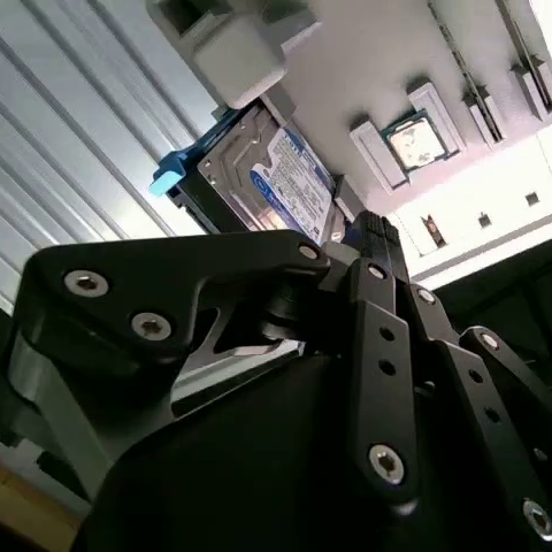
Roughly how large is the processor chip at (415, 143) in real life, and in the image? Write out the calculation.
True size ≈ 3.4 cm
Edge pixels: (403, 122), (427, 164)
Apparent size = √((427 − 403)² + (164 − 122)²) = 48 px
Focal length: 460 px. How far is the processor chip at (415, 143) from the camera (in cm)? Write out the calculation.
Distance from the camera = focal length × true size / apparent size = 460 × 3.4 / 48 = 32.6 cm
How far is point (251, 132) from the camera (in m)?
0.255
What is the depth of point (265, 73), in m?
0.183
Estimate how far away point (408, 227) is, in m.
0.380
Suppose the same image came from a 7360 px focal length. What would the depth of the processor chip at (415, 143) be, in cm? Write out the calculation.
Distance from the camera = focal length × true size / apparent size = 7360 × 3.4 / 48 = 521.3 cm
